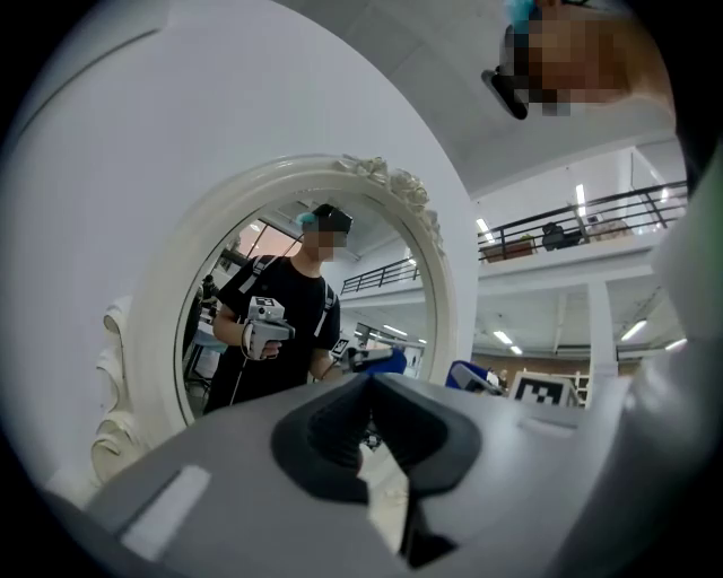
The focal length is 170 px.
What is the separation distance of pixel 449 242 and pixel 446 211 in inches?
4.97

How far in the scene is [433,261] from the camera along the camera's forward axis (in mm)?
380

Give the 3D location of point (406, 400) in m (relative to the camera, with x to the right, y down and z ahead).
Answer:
(0.020, 0.055, 0.075)

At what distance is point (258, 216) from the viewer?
212 mm

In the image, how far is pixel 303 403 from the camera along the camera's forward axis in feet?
0.21

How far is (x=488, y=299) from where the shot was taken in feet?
8.08

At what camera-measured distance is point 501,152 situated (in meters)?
2.28

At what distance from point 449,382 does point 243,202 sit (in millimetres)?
406

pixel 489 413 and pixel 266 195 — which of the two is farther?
pixel 266 195

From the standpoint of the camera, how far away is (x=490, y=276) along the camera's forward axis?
2226 mm

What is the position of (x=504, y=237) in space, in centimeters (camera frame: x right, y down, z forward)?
(239.5, -91.2, 242.6)

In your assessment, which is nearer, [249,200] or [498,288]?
[249,200]

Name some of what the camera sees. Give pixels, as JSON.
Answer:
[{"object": "mirror", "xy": [306, 329]}]

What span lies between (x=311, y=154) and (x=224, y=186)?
0.468 feet

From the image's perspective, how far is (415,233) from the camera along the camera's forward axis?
370mm

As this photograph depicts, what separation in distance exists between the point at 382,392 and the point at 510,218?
505.1 cm

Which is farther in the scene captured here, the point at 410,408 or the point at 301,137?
the point at 301,137

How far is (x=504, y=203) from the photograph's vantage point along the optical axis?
3152 millimetres
